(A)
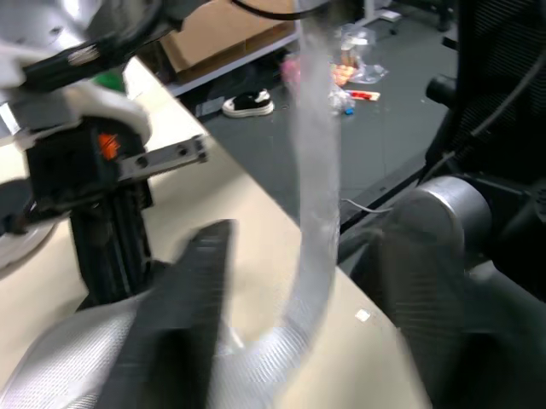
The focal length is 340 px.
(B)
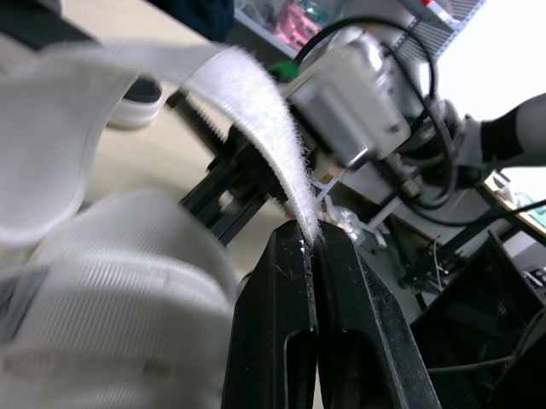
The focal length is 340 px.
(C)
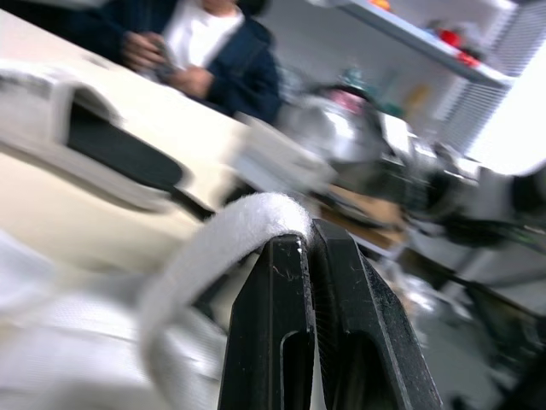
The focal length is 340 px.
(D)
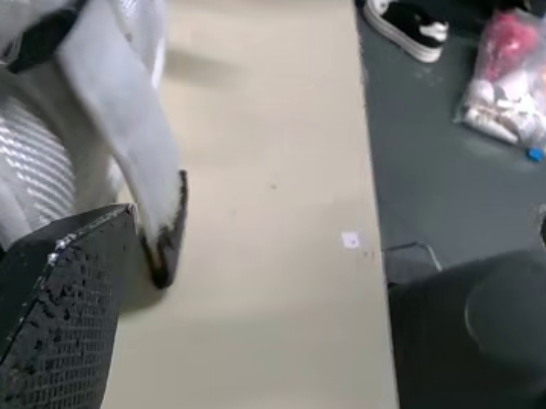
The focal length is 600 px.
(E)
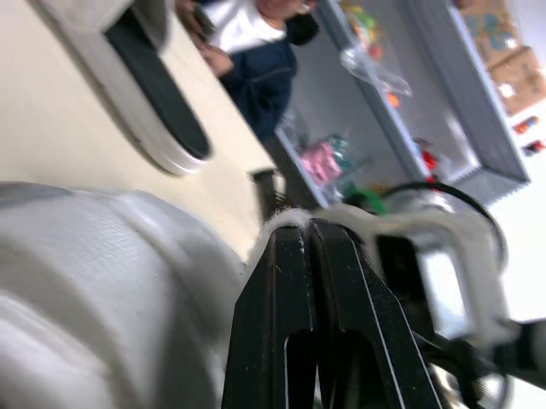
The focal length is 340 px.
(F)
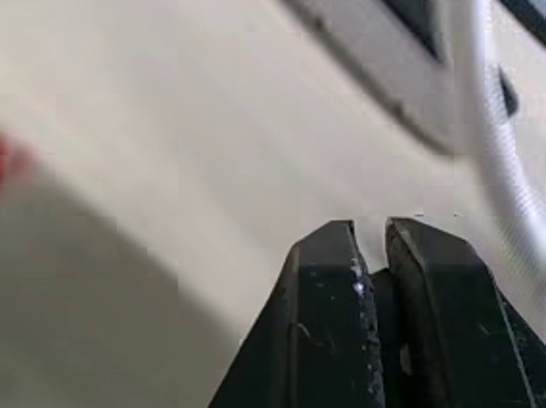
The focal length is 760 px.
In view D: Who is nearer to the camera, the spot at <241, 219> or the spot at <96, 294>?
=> spot at <96, 294>
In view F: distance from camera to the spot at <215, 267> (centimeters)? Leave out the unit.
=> 16.6
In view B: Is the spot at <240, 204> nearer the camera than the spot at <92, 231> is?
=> No
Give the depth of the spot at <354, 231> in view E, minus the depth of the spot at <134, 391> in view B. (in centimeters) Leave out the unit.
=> 7.7
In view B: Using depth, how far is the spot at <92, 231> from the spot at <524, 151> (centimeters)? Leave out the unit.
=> 34.6
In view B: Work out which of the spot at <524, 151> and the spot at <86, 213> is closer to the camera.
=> spot at <86, 213>
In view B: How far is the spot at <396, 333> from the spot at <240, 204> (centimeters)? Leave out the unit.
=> 12.1
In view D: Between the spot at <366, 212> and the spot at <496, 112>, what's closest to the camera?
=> spot at <366, 212>
